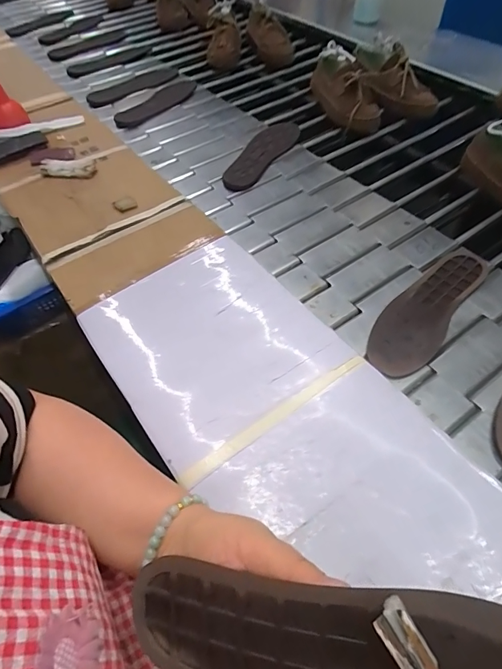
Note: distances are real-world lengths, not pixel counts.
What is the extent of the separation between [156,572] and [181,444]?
183 millimetres

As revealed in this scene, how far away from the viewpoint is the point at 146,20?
4.470ft

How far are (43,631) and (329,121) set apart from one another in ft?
3.130

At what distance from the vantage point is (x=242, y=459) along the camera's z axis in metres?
0.397

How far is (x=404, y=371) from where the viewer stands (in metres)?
0.501

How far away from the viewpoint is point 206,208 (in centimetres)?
71.1

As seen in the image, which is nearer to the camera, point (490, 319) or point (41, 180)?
point (490, 319)

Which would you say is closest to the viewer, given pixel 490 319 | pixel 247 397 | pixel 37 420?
pixel 37 420

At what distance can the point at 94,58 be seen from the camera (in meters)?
1.161

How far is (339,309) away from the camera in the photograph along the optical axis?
1.856 feet

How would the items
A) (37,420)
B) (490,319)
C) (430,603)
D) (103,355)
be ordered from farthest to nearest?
(490,319)
(103,355)
(37,420)
(430,603)

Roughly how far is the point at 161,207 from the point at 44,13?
141.5 cm

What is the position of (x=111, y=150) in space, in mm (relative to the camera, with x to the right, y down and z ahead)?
(-268, -354, 753)

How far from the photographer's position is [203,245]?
0.590 m

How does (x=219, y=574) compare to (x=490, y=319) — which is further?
(x=490, y=319)

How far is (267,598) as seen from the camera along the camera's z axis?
20.6 cm

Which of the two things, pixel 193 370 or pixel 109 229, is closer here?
pixel 193 370

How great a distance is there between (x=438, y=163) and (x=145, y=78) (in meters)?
0.797

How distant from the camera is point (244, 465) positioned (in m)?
0.394

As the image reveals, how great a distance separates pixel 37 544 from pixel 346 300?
47.2 cm

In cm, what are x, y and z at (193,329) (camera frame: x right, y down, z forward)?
(-7.5, -0.6, 50.6)

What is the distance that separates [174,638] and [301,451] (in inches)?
7.95

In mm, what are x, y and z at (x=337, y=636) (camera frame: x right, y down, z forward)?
(44, 151, 196)
